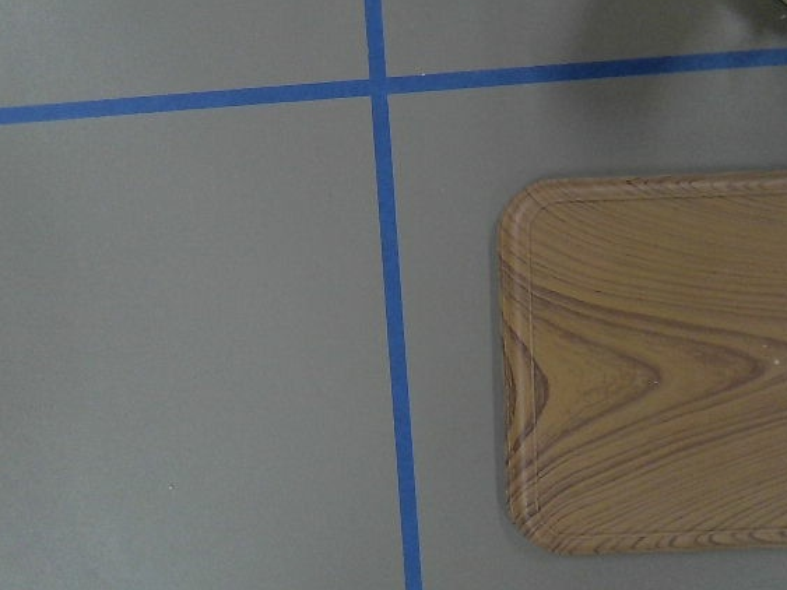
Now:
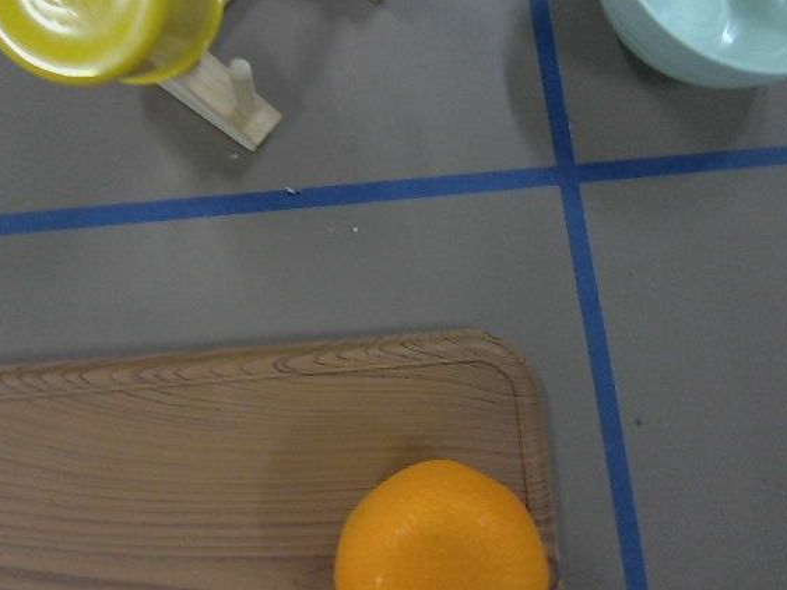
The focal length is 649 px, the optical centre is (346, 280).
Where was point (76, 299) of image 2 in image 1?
[664, 129]
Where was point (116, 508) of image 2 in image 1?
[718, 277]
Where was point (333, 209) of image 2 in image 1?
out of view
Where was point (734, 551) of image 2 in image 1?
out of view
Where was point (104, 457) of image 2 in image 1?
[708, 242]
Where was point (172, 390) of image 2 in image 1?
[756, 196]
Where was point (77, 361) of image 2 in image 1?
[679, 173]
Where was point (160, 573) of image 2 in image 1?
[749, 324]
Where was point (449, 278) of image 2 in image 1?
out of view
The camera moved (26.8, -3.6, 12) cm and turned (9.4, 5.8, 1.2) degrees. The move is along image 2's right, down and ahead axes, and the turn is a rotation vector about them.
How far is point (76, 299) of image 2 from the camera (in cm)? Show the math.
In image 1: (664, 129)
Lens distortion: small
Corrected for the turn = (664, 129) rotated by (-9.4, -5.8, -1.2) degrees = (578, 237)
Shift in x = 578 − 76 = 502 px
Pixels from centre = 578 − 346 = 232 px
Depth = (focal length × move right − pixels from centre × move ahead) / shift = (649 × 26.8 − 232 × 12) / 502 = (17393.2 − 2784) / 502 = 14609.2 / 502 = 29.1 cm
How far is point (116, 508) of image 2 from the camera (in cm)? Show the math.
In image 1: (718, 277)
Lens distortion: small
Corrected for the turn = (718, 277) rotated by (-9.4, -5.8, -1.2) degrees = (640, 375)
Shift in x = 640 − 116 = 524 px
Pixels from centre = 640 − 346 = 294 px
Depth = (focal length × move right − pixels from centre × move ahead) / shift = (649 × 26.8 − 294 × 12) / 524 = (17393.2 − 3528) / 524 = 13865.2 / 524 = 26.5 cm
